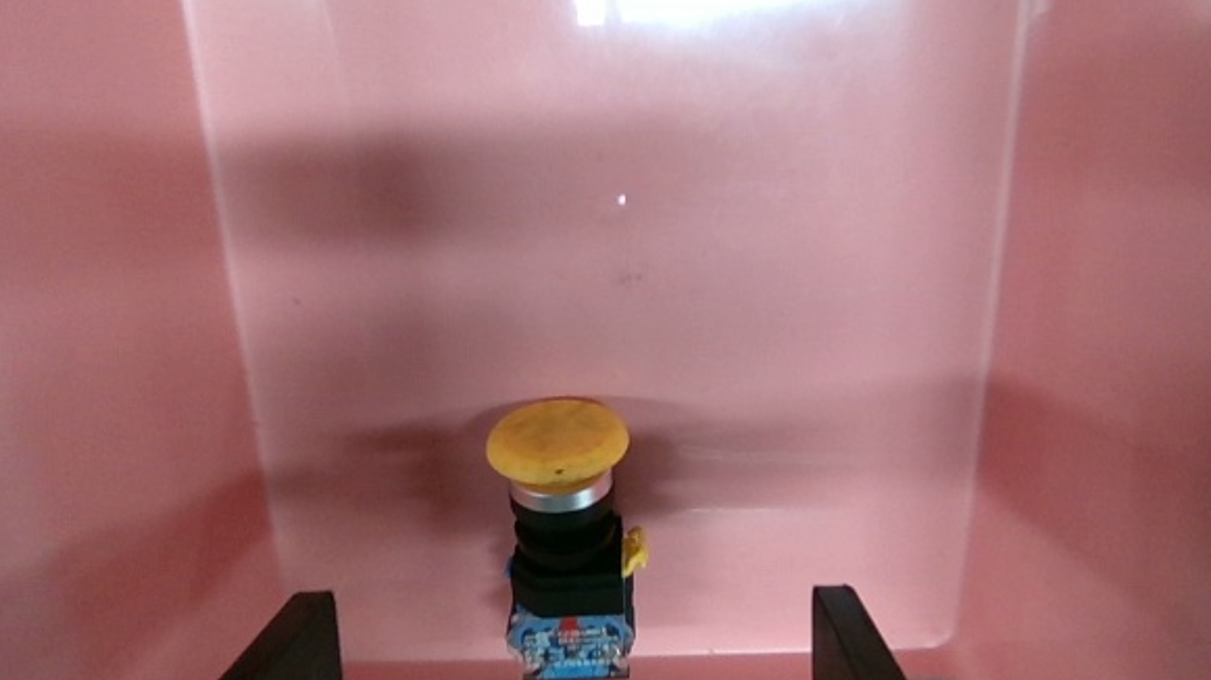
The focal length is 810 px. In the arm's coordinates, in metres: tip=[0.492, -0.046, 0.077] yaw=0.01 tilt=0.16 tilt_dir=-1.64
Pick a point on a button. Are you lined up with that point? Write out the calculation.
Button: pixel (561, 541)
Spot straight below the gripper: (589, 487)
Error right in the picture ≈ -0.008 m
Error up in the picture ≈ -0.017 m
Picture right, in the arm's axes = (cos(yaw), sin(yaw)) = (cos(0.01), sin(0.01)) = (1.000, 0.010)
Picture up, in the arm's axes = (-sin(yaw), cos(yaw)) = (-0.010, 1.000)
Move = error right × picture right + error up × picture up = -0.008 × (1.000, 0.010) + (-0.017) × (-0.010, 1.000) = (-0.008, -0.017) m
New position = tip + move = (0.492, -0.046) + (-0.008, -0.017) = (0.484, -0.063) m
Length of the move = √((-0.008)² + (-0.017)²) = 0.019 m
Lined up (within 0.02 m)? 0.019 < 0.02, so yes
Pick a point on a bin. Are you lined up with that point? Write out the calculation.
Bin: pixel (86, 332)
Spot straight below the gripper: (589, 487)
Error right in the picture ≈ -0.111 m
Error up in the picture ≈ 0.050 m
Picture right, in the arm's axes = (cos(yaw), sin(yaw)) = (cos(0.01), sin(0.01)) = (1.000, 0.010)
Picture up, in the arm's axes = (-sin(yaw), cos(yaw)) = (-0.010, 1.000)
Move = error right × picture right + error up × picture up = -0.111 × (1.000, 0.010) + 0.050 × (-0.010, 1.000) = (-0.112, 0.049) m
New position = tip + move = (0.492, -0.046) + (-0.112, 0.049) = (0.380, 0.003) m
Length of the move = √((-0.112)² + 0.049²) = 0.122 m
Lined up (within 0.02 m)? 0.122 ≥ 0.02, so no
